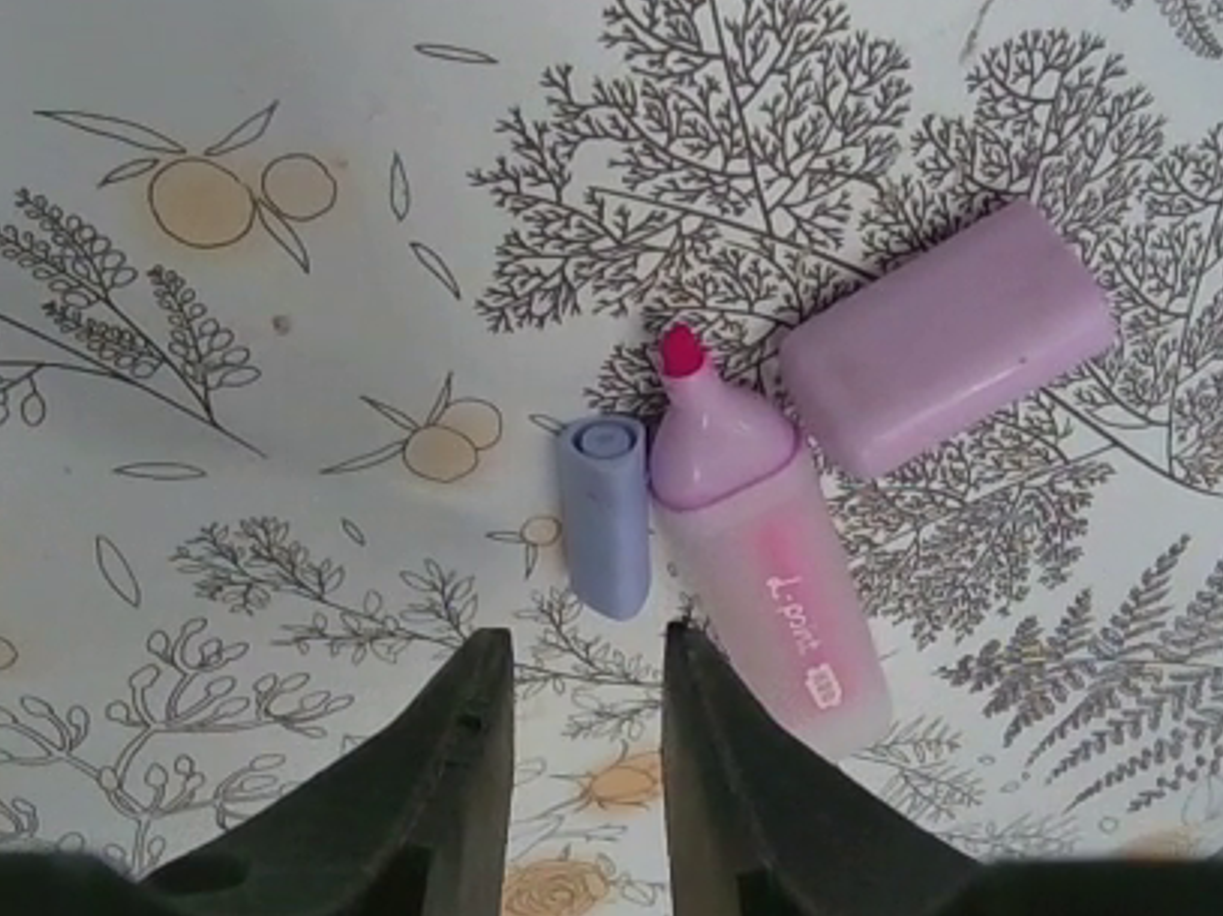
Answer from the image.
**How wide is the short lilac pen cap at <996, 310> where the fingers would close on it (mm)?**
23 millimetres

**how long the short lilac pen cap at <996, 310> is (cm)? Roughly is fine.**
4 centimetres

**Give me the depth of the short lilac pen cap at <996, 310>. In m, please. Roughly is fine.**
0.15 metres

